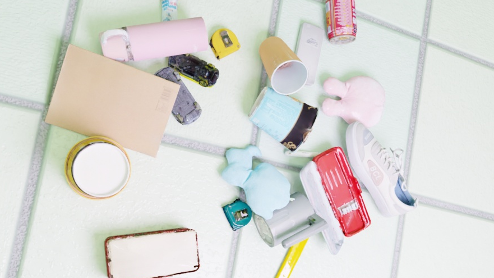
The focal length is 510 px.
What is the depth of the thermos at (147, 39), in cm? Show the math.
Opposite edges: (101, 48), (207, 33)
Actual size parallel to the image plane ≈ 20.3 cm
Apparent size = √((207 − 101)² + (48 − 33)²) = 107 px
Distance = focal length × actual size ÷ apparent size = 510 × 20.3 ÷ 107 = 96.8 cm
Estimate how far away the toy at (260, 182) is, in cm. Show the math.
Opposite edges: (228, 149), (281, 208)
Actual size parallel to the image plane ≈ 16.1 cm
Apparent size = √((281 − 228)² + (208 − 149)²) = 79 px
Distance = focal length × actual size ÷ apparent size = 510 × 16.1 ÷ 79 = 103.9 cm
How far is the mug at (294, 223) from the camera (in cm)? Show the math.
Opposite edges: (260, 236), (313, 209)
Actual size parallel to the image plane ≈ 12.1 cm
Apparent size = √((313 − 260)² + (236 − 209)²) = 59 px
Distance = focal length × actual size ÷ apparent size = 510 × 12.1 ÷ 59 = 104.6 cm
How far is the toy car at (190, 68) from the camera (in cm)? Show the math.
Opposite edges: (168, 57), (216, 81)
Actual size parallel to the image plane ≈ 10.8 cm
Apparent size = √((216 − 168)² + (81 − 57)²) = 54 px
Distance = focal length × actual size ÷ apparent size = 510 × 10.8 ÷ 54 = 102.0 cm
